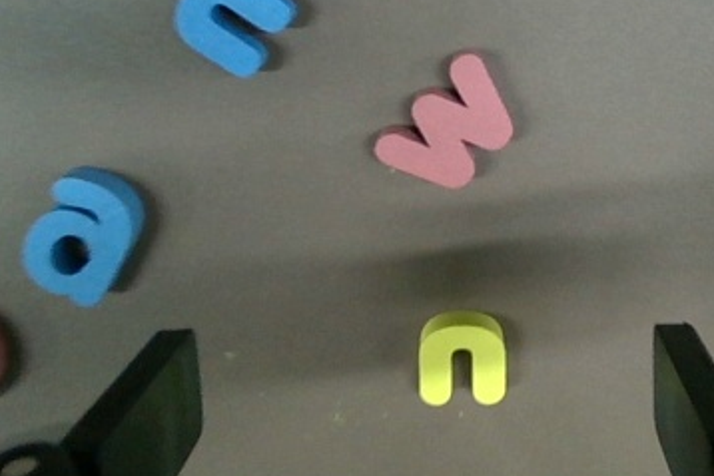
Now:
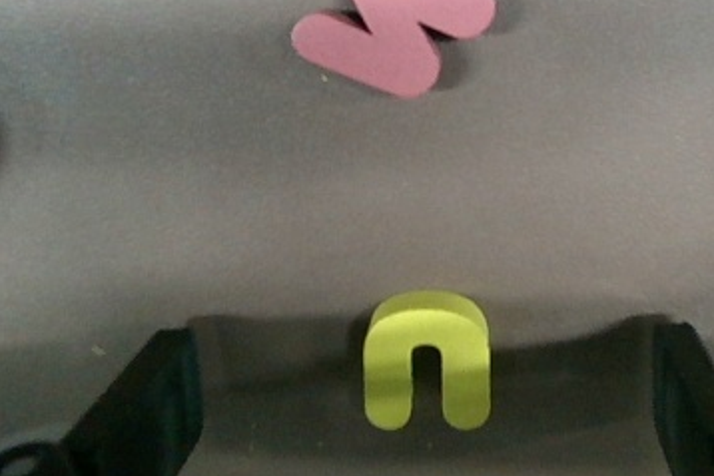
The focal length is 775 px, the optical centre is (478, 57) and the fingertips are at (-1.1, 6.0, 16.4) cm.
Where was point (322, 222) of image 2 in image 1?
[390, 265]
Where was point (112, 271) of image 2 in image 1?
[239, 301]
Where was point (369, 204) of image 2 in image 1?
[425, 253]
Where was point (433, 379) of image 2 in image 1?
[467, 371]
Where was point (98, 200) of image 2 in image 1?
[232, 253]
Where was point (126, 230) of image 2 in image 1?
[250, 273]
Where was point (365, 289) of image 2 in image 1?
[420, 310]
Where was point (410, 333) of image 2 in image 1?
[450, 341]
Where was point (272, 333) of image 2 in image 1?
[352, 339]
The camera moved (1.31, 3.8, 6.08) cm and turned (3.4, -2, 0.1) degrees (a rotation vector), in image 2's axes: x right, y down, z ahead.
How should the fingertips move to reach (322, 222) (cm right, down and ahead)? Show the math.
Match in image 1: (390, 265)
Lens distortion: small
Corrected for the turn = (390, 265) rotated by (-3.4, 2, -0.1) degrees = (416, 314)
Parallax in x = 416 - 322 = 94 px
Pixels from centre = 416 - 478 = -62 px
Depth = (focal length * move right - pixels from centre * move ahead) / parallax = (775 * 1.31 - (-62) * 6.08) / 94 = (1015.25 - (-376.96)) / 94 = 1392.21 / 94 = 14.8 cm
Right of the camera = (x - centre x) * depth / focal length = (322 - 478) * 14.8 / 775 = -3.0 cm
Down from the camera = (y - centre y) * depth / focal length = (222 - 57) * 14.8 / 775 = 3.2 cm
From the fingertips = (right, down, depth) - fingertips = (-3.0, 3.2, 14.8) - (-1.1, 6.0, 16.4) = (-1.9, -2.8, -1.6) cm
Is that point where the fingertips would close? no
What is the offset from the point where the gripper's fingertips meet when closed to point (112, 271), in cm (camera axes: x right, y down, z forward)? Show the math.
Match in image 1: (239, 301)
Lens distortion: small
Corrected for the turn = (239, 301) rotated by (-3.4, 2, -0.1) degrees = (264, 350)
Parallax in x = 264 - 112 = 152 px
Pixels from centre = 264 - 478 = -214 px
Depth = (focal length * move right - pixels from centre * move ahead) / parallax = (775 * 1.31 - (-214) * 6.08) / 152 = (1015.25 - (-1301.12)) / 152 = 2316.37 / 152 = 15.2 cm
Right of the camera = (x - centre x) * depth / focal length = (112 - 478) * 15.2 / 775 = -7.2 cm
Down from the camera = (y - centre y) * depth / focal length = (271 - 57) * 15.2 / 775 = 4.2 cm
From the fingertips = (right, down, depth) - fingertips = (-7.2, 4.2, 15.2) - (-1.1, 6.0, 16.4) = (-6.1, -1.8, -1.2) cm
Is that point where the fingertips would close? no
